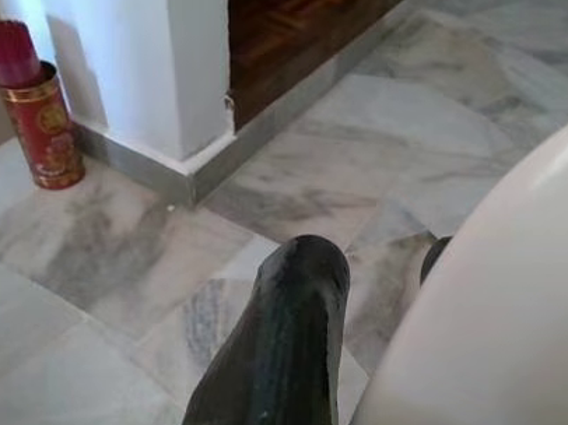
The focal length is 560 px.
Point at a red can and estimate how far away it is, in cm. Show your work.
Position in the image: (37, 109)
Opposite edges: (20, 138), (70, 118)
Span in pixels = sqrt((70 - 20)^2 + (138 - 118)^2) = 54 px
Real span ≈ 9.3 cm
Distance from the camera = focal length * real span / span in pixels = 560 * 9.3 / 54 = 96.4 cm
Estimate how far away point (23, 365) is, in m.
0.867
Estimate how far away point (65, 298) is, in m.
0.949
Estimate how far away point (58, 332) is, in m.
0.908
